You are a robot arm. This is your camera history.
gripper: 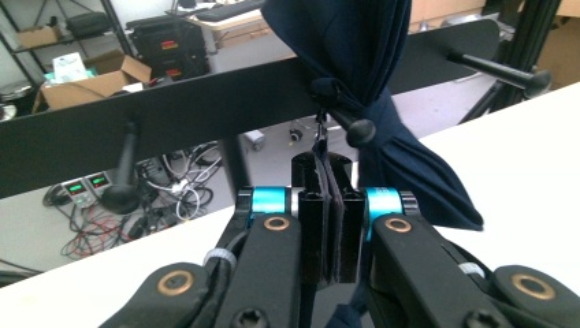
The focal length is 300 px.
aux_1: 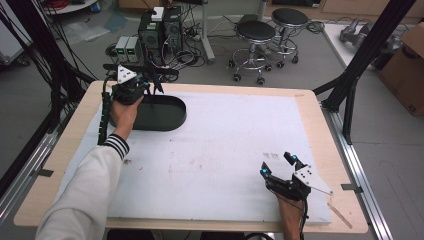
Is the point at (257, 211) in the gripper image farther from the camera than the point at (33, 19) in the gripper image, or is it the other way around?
The point at (33, 19) in the gripper image.
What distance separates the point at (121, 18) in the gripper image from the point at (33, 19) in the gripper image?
605 mm.
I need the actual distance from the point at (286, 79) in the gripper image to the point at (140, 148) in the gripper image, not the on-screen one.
59 mm.
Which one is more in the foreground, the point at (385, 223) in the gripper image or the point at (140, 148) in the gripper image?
The point at (385, 223) in the gripper image.
